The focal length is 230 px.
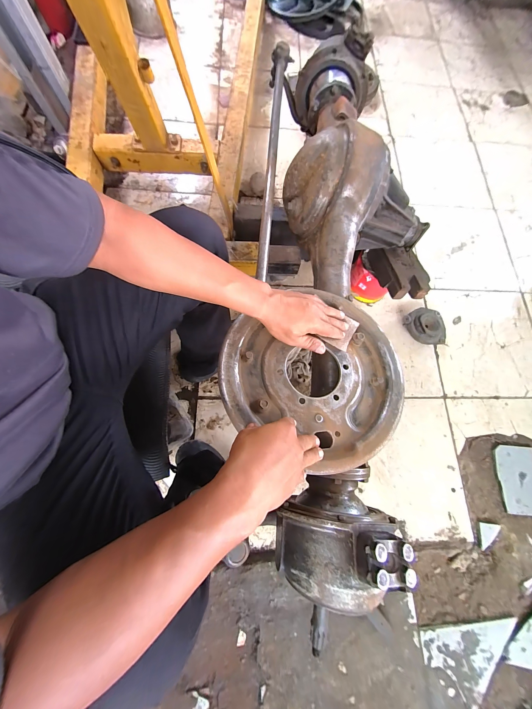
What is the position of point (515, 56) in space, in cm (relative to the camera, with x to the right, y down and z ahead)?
(119.9, -142.9, 111.7)

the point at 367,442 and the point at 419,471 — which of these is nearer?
the point at 367,442

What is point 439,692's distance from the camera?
0.536 m

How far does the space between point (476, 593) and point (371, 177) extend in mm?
1031

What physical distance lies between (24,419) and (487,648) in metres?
1.075

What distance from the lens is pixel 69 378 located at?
328mm

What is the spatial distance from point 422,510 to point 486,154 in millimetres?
1442

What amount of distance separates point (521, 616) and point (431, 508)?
0.296 m

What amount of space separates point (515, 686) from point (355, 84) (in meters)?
1.549

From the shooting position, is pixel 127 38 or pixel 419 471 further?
pixel 419 471

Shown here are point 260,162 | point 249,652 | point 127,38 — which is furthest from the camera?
point 260,162

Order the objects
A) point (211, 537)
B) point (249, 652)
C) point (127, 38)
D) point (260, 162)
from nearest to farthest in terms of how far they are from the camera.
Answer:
point (211, 537), point (127, 38), point (249, 652), point (260, 162)

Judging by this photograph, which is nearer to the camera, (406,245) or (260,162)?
(406,245)

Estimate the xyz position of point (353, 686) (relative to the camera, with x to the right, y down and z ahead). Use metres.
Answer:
(0.206, 0.778, 0.546)

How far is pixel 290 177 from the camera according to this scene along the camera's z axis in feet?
1.742

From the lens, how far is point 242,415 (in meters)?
0.335

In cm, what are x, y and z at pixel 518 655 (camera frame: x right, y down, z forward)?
(60.7, 72.4, 56.0)

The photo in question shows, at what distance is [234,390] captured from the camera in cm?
34.8

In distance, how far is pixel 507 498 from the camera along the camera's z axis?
655 millimetres

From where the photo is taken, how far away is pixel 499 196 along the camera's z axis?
950mm

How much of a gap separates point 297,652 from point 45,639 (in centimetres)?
68.3

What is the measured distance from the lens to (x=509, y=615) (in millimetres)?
593

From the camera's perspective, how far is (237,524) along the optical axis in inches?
7.47
